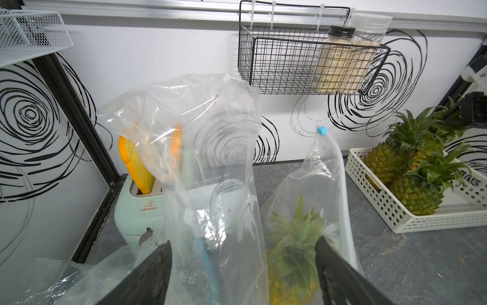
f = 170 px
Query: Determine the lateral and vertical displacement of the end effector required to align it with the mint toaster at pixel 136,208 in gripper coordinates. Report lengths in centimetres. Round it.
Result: 17 centimetres to the left; 11 centimetres down
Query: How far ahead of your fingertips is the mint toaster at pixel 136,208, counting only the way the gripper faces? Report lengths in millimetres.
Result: 149 millimetres
